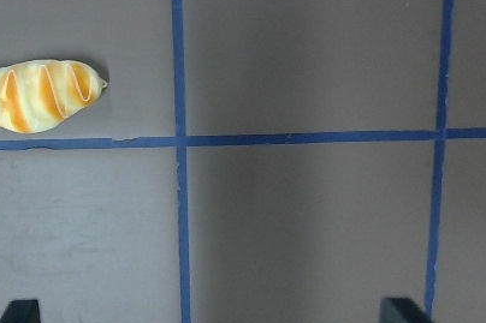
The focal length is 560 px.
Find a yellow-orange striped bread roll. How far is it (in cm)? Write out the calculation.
Location: (24, 99)
Edge pixels: (21, 62), (37, 133)
Size in pixels = sqrt((37 - 21)^2 + (133 - 62)^2) = 73 px
Real size ≈ 6.2 cm
Distance = focal length * real size / size in pixels = 560 * 6.2 / 73 = 47.6 cm
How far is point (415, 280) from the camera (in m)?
0.552
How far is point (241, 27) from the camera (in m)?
0.502
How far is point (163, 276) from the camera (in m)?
0.553
